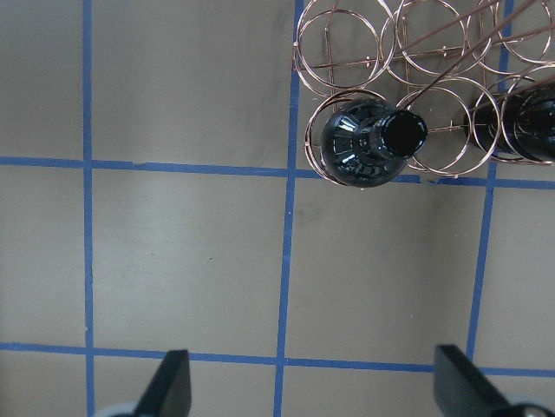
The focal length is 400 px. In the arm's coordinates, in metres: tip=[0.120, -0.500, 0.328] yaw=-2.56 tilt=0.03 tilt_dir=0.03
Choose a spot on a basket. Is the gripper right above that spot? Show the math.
Basket: pixel (347, 43)
Where the gripper would land: (296, 235)
Offset right in the picture: about 0.062 m
Offset up in the picture: about 0.221 m
Picture right, in the arm's axes = (cos(yaw), sin(yaw)) = (cos(-2.56), sin(-2.56)) = (-0.836, -0.549)
Picture up, in the arm's axes = (-sin(yaw), cos(yaw)) = (0.549, -0.836)
Move = offset right * picture right + offset up * picture up = 0.062 * (-0.836, -0.549) + 0.221 * (0.549, -0.836) = (0.069, -0.219) m
Goal = tip + move = (0.120, -0.500) + (0.069, -0.219) = (0.189, -0.719) m
Distance to move = sqrt(0.069^2 + (-0.219)^2) = 0.230 m
Lined up (within 0.02 m)? 0.230 >= 0.02, so no
